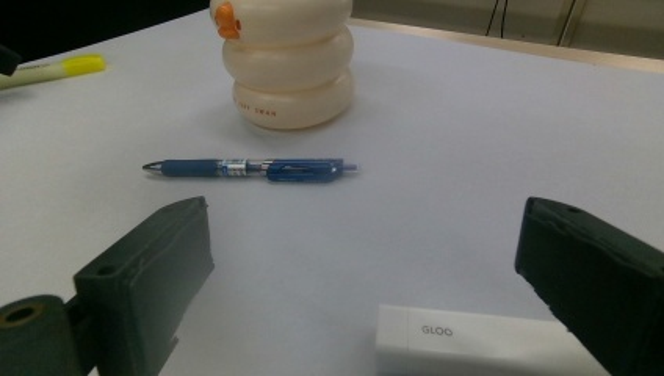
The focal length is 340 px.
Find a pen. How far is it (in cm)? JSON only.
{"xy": [321, 169], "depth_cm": 21.8}
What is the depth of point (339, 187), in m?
0.21
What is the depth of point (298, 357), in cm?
13.7
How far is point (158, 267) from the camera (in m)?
0.06
